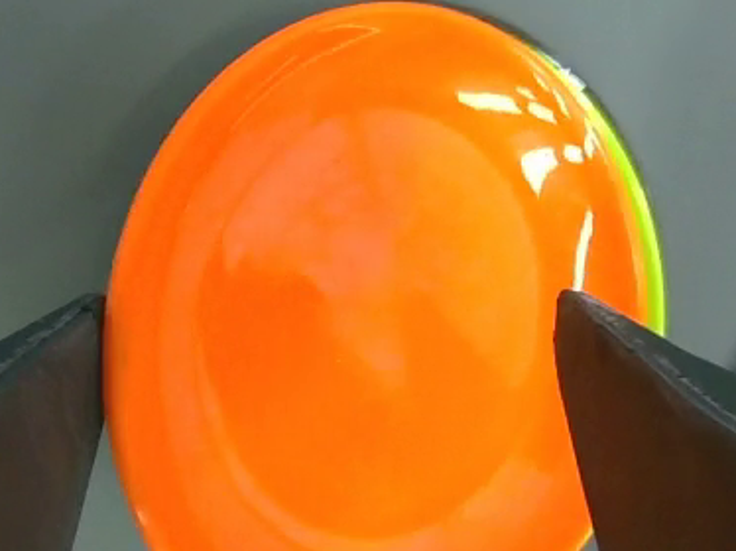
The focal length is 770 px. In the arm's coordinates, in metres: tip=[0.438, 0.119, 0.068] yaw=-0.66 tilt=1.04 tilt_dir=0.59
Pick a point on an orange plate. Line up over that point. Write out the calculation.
Orange plate: pixel (367, 213)
Going straight down, the gripper lands at: (281, 308)
Gap right in the picture ≈ 0.020 m
Gap up in the picture ≈ 0.021 m
Picture right, in the arm's axes = (cos(yaw), sin(yaw)) = (cos(-0.66), sin(-0.66)) = (0.790, -0.613)
Picture up, in the arm's axes = (-sin(yaw), cos(yaw)) = (0.613, 0.790)
Move = gap right × picture right + gap up × picture up = 0.020 × (0.790, -0.613) + 0.021 × (0.613, 0.790) = (0.029, 0.004) m
Goal = tip + move = (0.438, 0.119) + (0.029, 0.004) = (0.467, 0.123) m
Distance to move = √(0.029² + 0.004²) = 0.029 m
Lined up before the move (within 0.02 m)? 0.029 ≥ 0.02, so no
